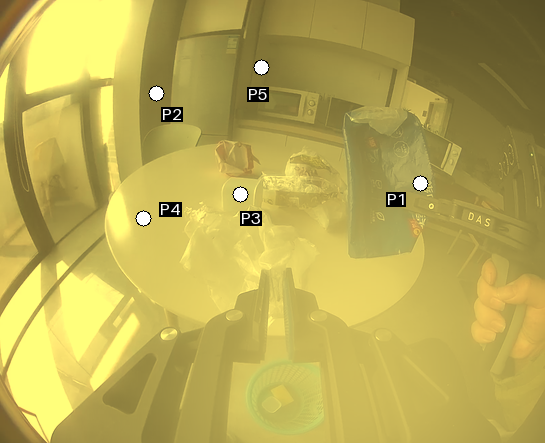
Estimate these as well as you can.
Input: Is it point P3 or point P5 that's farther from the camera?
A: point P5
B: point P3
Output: A
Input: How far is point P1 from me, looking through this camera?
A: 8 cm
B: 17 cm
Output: B
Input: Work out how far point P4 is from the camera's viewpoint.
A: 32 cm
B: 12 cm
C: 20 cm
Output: A
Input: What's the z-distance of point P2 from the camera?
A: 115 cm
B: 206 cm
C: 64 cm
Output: A
